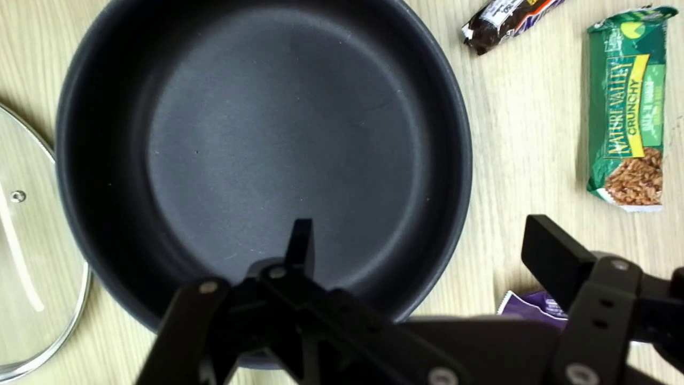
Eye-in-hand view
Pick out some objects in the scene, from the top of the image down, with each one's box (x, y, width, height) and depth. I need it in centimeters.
1. black frying pan: [57, 0, 415, 330], 31.5 cm
2. green granola bar: [587, 6, 91, 206], 25.4 cm
3. glass pot lid: [0, 104, 91, 279], 35.2 cm
4. purple snack wrapper: [498, 291, 70, 38], 28.1 cm

